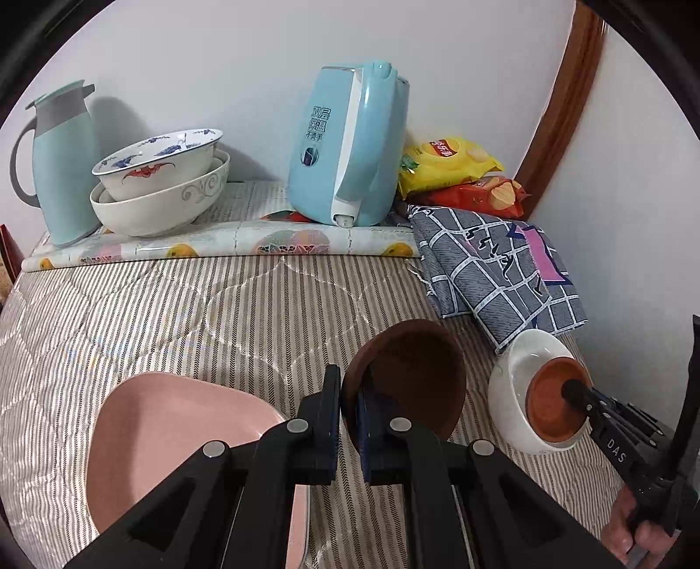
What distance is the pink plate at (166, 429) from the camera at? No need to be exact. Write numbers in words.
fourteen centimetres

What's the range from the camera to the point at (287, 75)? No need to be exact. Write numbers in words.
twenty-eight centimetres

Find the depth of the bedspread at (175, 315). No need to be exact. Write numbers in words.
twenty-two centimetres

